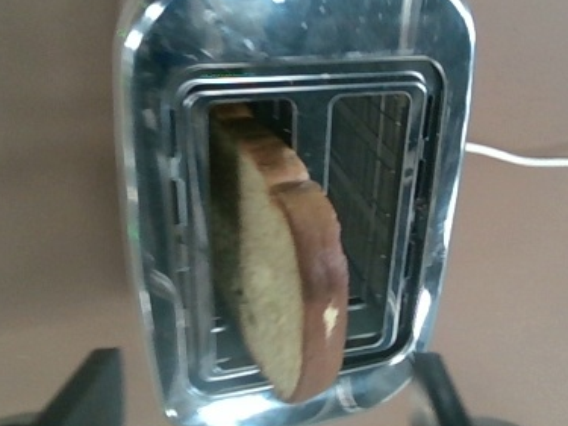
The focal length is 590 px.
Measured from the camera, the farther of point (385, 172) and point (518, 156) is point (518, 156).
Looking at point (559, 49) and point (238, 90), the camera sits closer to point (238, 90).
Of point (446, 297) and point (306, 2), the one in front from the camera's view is point (306, 2).
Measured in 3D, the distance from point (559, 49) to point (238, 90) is 35.2 cm.
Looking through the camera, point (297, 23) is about 22.1 cm away.
